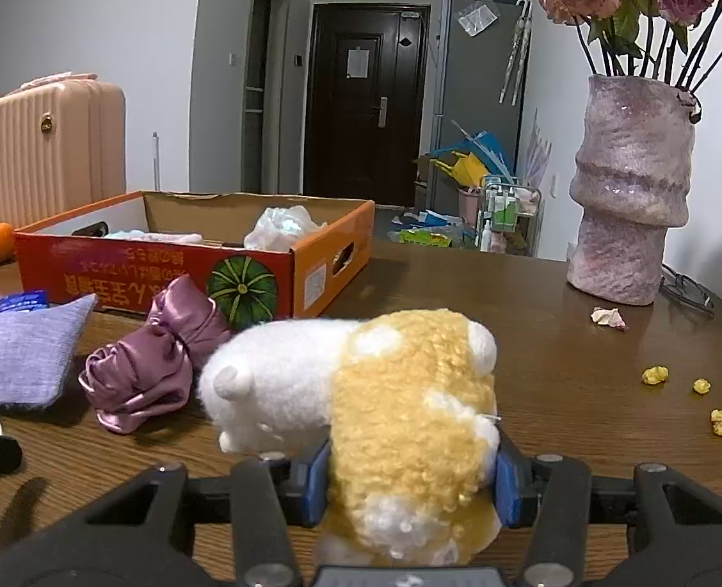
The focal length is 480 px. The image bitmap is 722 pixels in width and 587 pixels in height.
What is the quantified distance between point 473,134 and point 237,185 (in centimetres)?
180.6

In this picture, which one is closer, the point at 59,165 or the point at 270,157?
the point at 59,165

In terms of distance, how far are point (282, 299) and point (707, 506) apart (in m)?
0.290

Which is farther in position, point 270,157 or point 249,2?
point 270,157

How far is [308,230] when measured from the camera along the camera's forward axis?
1.182 feet

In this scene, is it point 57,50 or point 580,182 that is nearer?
point 580,182

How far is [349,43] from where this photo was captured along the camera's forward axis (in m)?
4.347

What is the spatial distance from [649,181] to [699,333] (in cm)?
16.2

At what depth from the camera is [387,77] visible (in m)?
4.414

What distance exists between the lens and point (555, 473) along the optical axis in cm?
8.6

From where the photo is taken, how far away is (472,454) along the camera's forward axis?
10.9 cm

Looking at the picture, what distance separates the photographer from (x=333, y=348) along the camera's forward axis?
0.160m

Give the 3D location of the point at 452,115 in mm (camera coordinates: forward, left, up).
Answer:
(2803, -547, 1120)

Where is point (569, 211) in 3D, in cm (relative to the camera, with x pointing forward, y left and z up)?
(147.2, -68.8, 28.3)

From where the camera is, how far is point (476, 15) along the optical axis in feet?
8.362

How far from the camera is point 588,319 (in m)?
0.409

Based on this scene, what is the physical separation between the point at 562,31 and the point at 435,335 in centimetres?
202.5

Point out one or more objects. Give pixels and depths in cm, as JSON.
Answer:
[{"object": "pink vase", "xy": [634, 209], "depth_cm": 40.4}]
